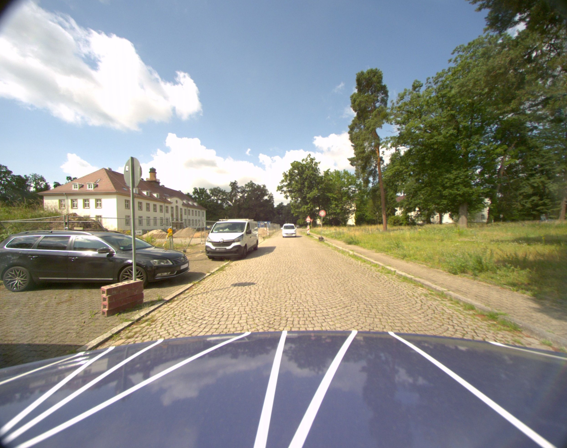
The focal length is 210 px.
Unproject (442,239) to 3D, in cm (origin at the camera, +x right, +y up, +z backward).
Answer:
(1158, -111, -1489)

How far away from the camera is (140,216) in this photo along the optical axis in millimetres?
53870

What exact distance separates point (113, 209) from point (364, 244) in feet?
177

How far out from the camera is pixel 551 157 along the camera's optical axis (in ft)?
159

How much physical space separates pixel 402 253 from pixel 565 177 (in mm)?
77411

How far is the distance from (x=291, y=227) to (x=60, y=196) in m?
54.1

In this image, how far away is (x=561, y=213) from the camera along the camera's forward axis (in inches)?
1992

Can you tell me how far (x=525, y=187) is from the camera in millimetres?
52758

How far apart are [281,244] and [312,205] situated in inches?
1209

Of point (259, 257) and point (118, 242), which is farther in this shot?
point (259, 257)

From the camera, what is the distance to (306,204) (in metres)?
48.8

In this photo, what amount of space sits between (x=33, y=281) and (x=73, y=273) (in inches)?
34.8

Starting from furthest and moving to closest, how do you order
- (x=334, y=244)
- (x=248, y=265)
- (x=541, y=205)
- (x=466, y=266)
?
1. (x=541, y=205)
2. (x=334, y=244)
3. (x=248, y=265)
4. (x=466, y=266)

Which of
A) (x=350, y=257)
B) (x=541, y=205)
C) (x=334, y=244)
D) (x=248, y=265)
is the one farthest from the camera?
(x=541, y=205)

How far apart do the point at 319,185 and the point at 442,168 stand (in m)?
21.6

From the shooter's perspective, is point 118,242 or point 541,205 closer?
point 118,242

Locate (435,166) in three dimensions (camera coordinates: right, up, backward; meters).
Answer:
(29.81, 11.27, -40.32)

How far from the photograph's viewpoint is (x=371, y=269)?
7.66 metres

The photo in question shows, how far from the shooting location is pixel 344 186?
5856cm

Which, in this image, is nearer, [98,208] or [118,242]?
[118,242]

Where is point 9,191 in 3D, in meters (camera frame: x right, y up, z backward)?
(-75.77, 9.06, -58.37)

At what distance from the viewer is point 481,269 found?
5.27m

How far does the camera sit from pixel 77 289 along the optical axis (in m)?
5.27
